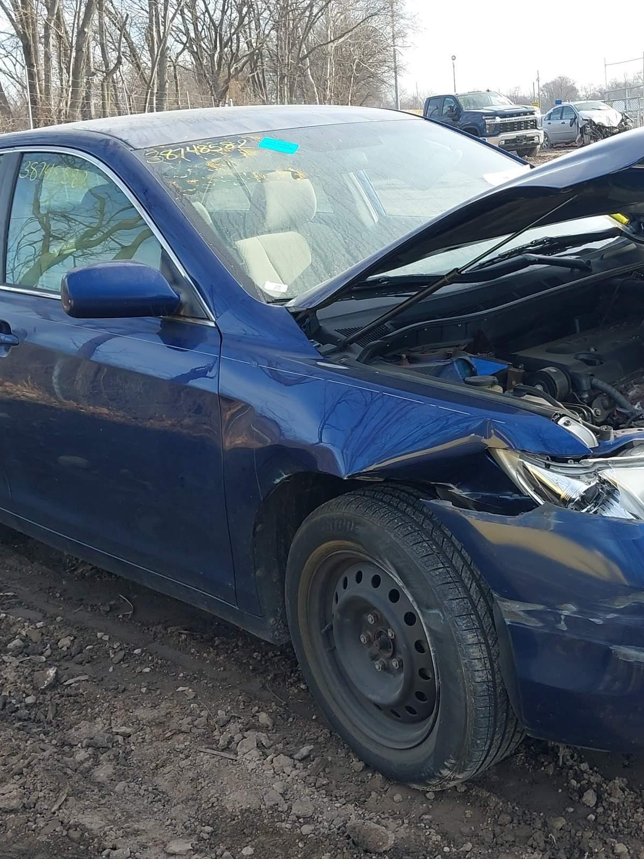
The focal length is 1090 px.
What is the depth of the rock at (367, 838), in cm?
268.9
